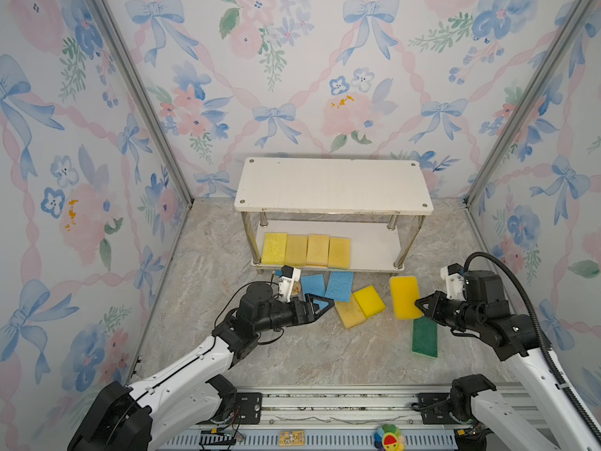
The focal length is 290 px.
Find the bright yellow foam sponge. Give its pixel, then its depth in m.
(368, 299), 0.933 m
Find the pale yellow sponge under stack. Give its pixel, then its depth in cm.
(351, 314), 90.1 cm
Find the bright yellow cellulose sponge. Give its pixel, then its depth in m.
(275, 247), 0.986 m
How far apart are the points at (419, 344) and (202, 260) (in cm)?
75.9
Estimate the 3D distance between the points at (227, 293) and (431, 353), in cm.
64.5
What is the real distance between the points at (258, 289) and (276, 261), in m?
0.319
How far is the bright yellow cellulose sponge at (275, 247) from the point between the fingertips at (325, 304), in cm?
30.8
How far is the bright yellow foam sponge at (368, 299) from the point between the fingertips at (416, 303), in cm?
19.3
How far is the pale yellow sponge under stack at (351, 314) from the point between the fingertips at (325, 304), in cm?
18.1
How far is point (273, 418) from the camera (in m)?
0.745
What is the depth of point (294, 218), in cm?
117.4
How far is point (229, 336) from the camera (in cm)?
59.9
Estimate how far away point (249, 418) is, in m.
0.741
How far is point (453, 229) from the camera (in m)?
1.140
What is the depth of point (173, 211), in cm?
114.8
